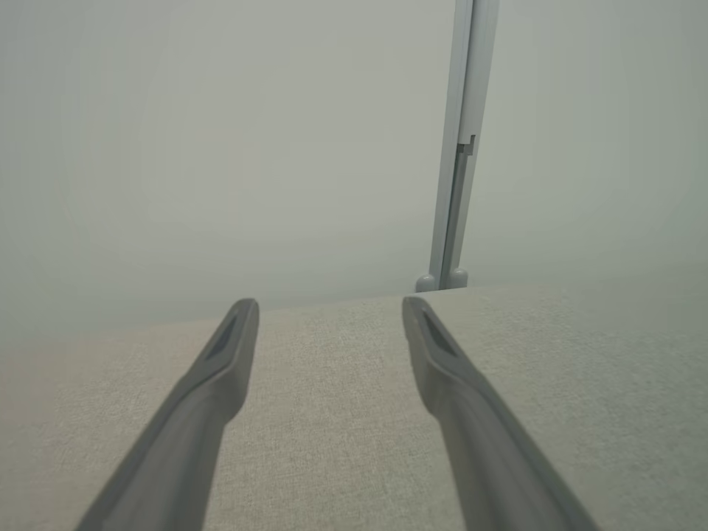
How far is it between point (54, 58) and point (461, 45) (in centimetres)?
58.7

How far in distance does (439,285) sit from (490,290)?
334mm

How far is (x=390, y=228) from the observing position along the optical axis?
676mm

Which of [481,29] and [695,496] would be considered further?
[481,29]

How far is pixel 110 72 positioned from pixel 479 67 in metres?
0.560

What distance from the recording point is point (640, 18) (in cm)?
62.8

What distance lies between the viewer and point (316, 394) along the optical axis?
0.263 metres

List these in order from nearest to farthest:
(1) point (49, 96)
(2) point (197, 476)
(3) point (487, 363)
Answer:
(2) point (197, 476), (3) point (487, 363), (1) point (49, 96)

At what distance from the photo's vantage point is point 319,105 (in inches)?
22.15

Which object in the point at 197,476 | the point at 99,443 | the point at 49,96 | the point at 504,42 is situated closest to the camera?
the point at 197,476

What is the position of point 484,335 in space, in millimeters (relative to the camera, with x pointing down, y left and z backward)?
(65, -120, -331)

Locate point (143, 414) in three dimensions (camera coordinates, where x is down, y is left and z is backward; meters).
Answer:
(0.108, 0.153, -0.247)

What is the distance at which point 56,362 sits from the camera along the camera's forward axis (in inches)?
12.21

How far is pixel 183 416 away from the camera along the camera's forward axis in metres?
0.064

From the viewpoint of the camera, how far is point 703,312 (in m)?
0.385

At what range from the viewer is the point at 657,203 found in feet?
2.608

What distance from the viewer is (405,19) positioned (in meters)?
0.548

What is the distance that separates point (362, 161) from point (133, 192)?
1.205 ft

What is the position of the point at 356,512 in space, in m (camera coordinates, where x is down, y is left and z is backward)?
(0.132, -0.002, -0.185)

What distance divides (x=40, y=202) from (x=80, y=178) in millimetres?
73

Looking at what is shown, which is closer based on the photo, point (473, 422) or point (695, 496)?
point (473, 422)

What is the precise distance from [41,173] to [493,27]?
727mm

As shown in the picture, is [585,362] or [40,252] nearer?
[585,362]
